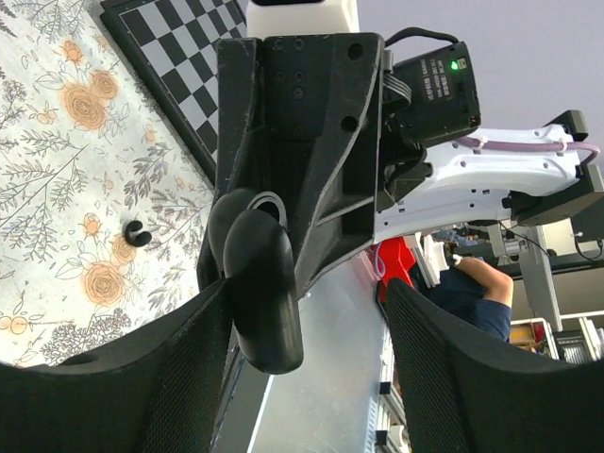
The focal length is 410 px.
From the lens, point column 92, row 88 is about 411 mm away.
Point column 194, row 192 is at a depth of 509 mm.
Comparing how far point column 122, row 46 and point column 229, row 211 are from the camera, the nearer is point column 229, row 211.
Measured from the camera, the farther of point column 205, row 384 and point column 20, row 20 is point column 20, row 20.
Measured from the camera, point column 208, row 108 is 539 mm away.
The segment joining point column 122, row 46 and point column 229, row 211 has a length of 405 mm.
